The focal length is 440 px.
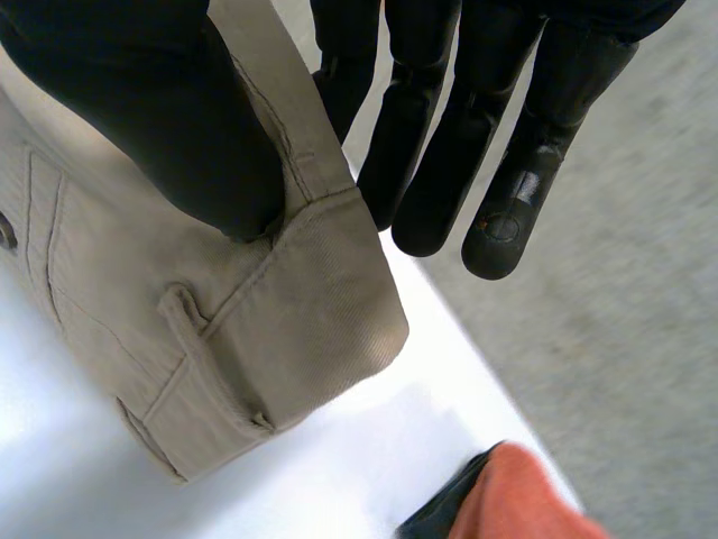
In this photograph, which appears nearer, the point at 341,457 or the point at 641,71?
the point at 341,457

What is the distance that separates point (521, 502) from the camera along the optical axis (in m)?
0.362

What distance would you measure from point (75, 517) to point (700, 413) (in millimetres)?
703

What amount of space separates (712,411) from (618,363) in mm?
118

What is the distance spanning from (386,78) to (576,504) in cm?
74.2

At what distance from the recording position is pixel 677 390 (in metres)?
0.592

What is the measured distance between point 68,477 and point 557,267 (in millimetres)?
625

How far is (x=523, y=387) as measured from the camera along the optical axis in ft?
2.293

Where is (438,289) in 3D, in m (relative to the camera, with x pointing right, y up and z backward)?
(0.141, -0.040, -0.754)

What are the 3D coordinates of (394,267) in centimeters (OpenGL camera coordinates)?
(6.1, -0.3, -69.1)

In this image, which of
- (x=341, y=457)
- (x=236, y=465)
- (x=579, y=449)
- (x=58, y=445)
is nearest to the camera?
(x=58, y=445)

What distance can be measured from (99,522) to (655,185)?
68.0cm

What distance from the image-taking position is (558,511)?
382mm

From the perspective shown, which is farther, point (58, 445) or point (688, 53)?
point (688, 53)

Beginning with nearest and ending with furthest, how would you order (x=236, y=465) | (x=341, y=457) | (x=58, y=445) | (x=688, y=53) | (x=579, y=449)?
(x=58, y=445), (x=236, y=465), (x=341, y=457), (x=688, y=53), (x=579, y=449)

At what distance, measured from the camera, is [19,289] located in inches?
11.13

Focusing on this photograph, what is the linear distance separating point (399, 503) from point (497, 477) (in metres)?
0.092

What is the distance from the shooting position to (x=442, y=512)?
0.373 meters

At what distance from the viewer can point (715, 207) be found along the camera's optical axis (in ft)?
1.797

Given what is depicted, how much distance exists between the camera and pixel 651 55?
1.847 ft

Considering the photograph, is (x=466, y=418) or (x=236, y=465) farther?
(x=466, y=418)

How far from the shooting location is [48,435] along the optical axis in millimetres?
250

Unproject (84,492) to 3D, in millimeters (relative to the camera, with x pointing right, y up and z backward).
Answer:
(-152, -127, -246)
